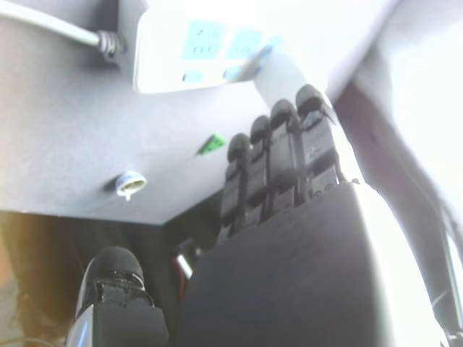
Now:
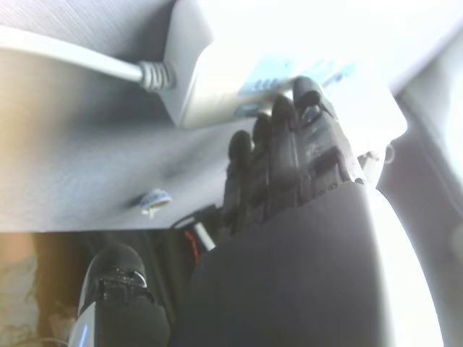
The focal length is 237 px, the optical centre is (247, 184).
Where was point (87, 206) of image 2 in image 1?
[64, 185]
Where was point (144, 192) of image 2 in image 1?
[118, 174]
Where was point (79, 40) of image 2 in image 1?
[49, 14]
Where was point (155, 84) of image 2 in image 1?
[109, 48]
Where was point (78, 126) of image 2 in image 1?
[52, 94]
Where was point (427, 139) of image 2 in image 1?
[380, 120]
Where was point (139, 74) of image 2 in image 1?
[97, 39]
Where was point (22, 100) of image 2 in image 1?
[6, 65]
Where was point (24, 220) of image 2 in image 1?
[7, 194]
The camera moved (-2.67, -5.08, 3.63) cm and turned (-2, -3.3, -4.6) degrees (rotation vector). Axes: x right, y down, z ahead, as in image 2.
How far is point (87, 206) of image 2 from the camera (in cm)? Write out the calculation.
Match in image 1: (64, 185)
Lens distortion: small
With the camera's turn undone = (64, 185) rotated by (2, 3.3, 4.6) degrees = (85, 163)
Disparity in y = 163 - 206 = -43 px
Pixels from centre = 163 - 184 = -21 px
Depth = (focal length · move down - pixels from centre · move ahead) / disparity = (237 · (-5.08) - (-21) · 3.63) / (-43) = (-1203.96 - (-76.23)) / (-43) = -1127.73 / (-43) = 26.2 cm
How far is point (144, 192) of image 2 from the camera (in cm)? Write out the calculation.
Match in image 1: (118, 174)
Lens distortion: small
With the camera's turn undone = (118, 174) rotated by (2, 3.3, 4.6) degrees = (136, 157)
Disparity in y = 157 - 192 = -35 px
Pixels from centre = 157 - 184 = -27 px
Depth = (focal length · move down - pixels from centre · move ahead) / disparity = (237 · (-5.08) - (-27) · 3.63) / (-35) = (-1203.96 - (-98.01)) / (-35) = -1105.95 / (-35) = 31.6 cm
